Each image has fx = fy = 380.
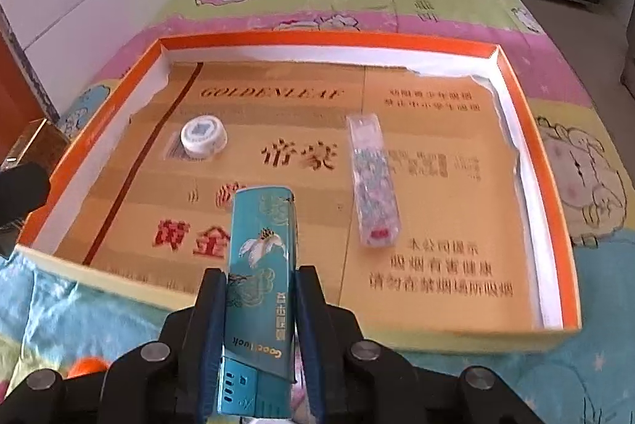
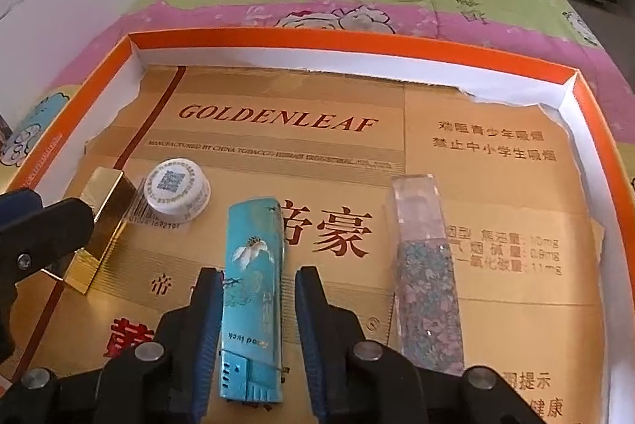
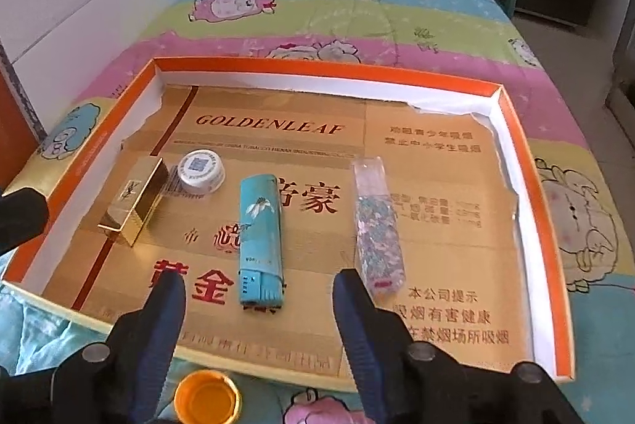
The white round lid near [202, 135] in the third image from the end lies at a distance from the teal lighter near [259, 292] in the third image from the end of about 15 cm.
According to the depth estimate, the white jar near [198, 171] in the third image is 24 cm from the camera.
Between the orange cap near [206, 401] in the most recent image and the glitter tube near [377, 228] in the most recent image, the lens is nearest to the orange cap.
